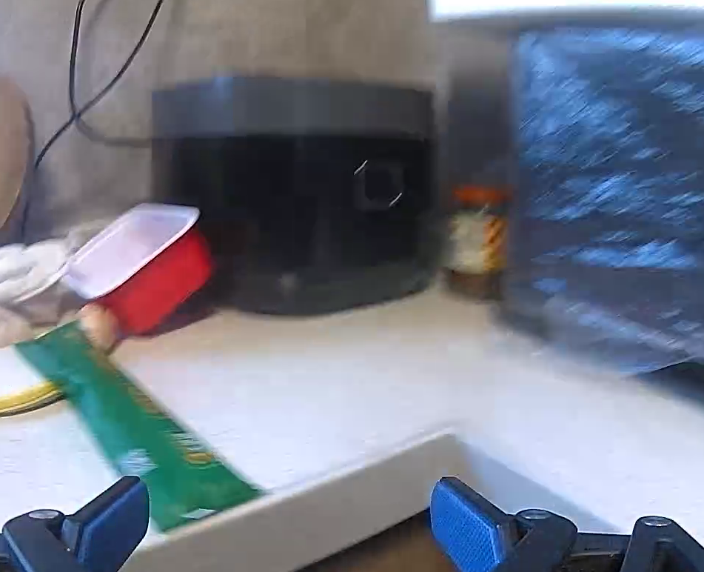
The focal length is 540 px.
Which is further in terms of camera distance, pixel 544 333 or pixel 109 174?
pixel 109 174

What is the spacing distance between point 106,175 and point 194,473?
0.583m

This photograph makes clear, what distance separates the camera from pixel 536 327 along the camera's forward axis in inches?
18.92

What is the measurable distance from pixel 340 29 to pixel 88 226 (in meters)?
0.464

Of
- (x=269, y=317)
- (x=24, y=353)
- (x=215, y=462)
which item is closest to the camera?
(x=215, y=462)

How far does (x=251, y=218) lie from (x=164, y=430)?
0.241 meters

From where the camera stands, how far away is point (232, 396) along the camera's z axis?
353 millimetres

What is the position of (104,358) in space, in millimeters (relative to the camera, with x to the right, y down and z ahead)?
(-168, 47, 344)

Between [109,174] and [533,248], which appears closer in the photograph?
[533,248]

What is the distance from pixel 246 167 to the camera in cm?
45.7

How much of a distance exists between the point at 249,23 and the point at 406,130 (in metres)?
0.426

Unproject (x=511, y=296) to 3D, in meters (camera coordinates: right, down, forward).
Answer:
(0.138, 0.007, 0.461)

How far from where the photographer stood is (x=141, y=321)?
42.8cm

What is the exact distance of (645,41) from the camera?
309mm

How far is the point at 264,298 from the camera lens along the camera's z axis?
0.489m

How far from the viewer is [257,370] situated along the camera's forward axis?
0.395 m

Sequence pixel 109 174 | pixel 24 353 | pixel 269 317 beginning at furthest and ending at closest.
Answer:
pixel 109 174
pixel 269 317
pixel 24 353

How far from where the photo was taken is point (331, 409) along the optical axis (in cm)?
34.0

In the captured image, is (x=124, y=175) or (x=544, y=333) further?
(x=124, y=175)

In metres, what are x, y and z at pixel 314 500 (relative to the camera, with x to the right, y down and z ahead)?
(-0.017, 0.102, 0.248)

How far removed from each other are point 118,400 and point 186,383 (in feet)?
0.262

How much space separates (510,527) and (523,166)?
0.379 m

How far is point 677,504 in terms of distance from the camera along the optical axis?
0.242m
